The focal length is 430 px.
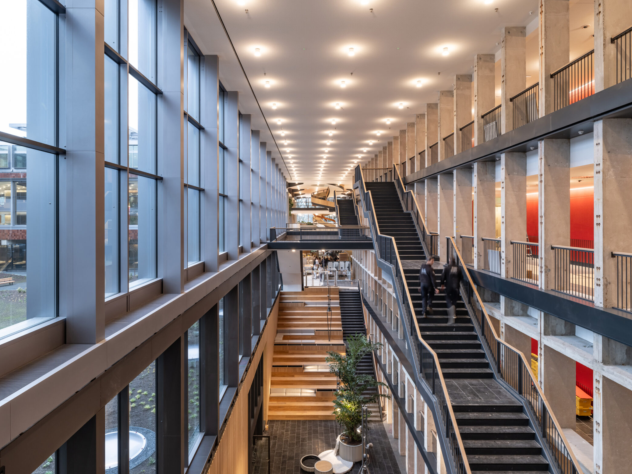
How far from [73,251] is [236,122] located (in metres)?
12.6

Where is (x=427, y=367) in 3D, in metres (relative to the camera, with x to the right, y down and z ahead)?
(2.83, 3.31, 11.20)

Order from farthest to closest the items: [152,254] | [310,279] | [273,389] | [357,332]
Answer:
[310,279] → [357,332] → [273,389] → [152,254]

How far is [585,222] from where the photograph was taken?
20954 mm

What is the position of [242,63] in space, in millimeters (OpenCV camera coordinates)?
(-2453, -5780, 14142)

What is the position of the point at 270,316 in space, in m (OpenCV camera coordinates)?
(-2.65, 4.62, 25.60)

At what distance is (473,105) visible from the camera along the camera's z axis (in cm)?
1851

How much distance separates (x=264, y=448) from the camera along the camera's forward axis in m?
19.3

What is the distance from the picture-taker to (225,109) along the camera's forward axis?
16.7 meters

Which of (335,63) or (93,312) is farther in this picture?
(335,63)

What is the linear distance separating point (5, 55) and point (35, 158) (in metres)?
1.06

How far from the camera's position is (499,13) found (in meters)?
11.5

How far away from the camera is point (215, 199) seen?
38.5 ft

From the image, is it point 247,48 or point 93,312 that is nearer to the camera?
point 93,312

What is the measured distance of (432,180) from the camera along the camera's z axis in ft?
68.1

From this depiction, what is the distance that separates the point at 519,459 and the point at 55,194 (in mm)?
10103

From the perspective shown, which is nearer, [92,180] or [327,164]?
[92,180]

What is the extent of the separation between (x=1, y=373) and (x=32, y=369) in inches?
9.6

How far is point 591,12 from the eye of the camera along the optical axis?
38.0 feet

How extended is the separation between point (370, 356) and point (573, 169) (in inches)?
676

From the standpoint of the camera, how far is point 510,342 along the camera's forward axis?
43.1 ft

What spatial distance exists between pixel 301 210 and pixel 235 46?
54.1 metres

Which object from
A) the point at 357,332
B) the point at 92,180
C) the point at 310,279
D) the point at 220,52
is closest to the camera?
the point at 92,180
